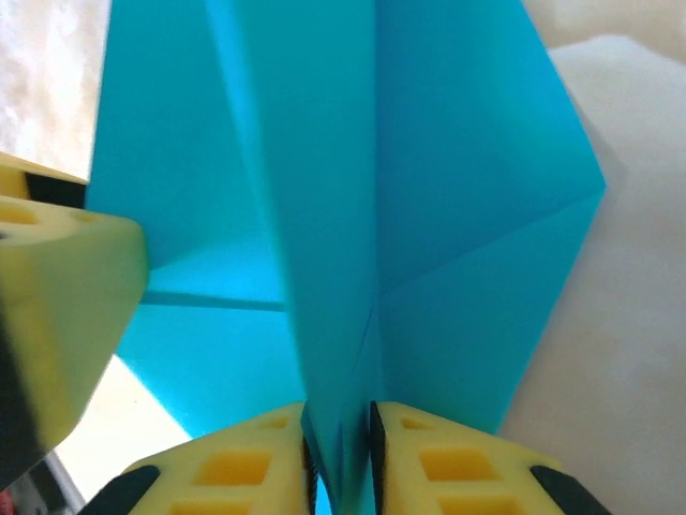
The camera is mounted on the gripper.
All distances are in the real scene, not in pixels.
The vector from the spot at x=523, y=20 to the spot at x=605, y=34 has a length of 13 millimeters.
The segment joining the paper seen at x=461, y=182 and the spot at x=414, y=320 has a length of 31 millimeters.
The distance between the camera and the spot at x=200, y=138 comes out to 84 millimeters.
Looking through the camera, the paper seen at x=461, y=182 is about 82 millimeters away.
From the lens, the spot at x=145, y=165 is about 87 millimeters away.
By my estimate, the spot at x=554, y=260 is 76 millimeters from the camera.
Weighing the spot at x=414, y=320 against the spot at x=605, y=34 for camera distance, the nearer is the spot at x=605, y=34.
